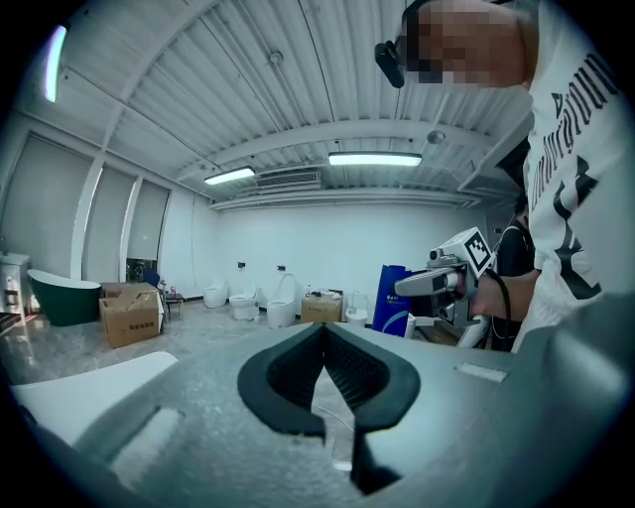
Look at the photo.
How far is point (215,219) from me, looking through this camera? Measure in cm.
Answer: ~382 cm.
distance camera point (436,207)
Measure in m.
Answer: ~2.71 m.
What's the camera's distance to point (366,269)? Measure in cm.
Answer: ~289 cm.
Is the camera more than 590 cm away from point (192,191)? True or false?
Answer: False.
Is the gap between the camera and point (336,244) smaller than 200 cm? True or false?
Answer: False.
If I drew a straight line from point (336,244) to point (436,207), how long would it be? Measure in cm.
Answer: ~234 cm.
